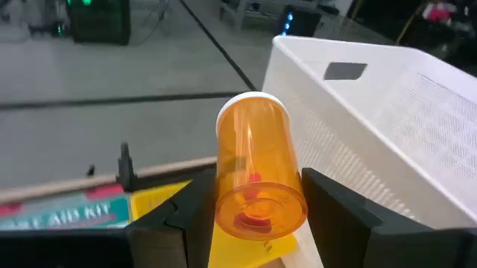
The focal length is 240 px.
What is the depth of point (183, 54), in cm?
262.6
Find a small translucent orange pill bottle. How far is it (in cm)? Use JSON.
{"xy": [256, 167], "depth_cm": 10.0}
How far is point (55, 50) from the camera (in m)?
2.100
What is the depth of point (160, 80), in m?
2.148
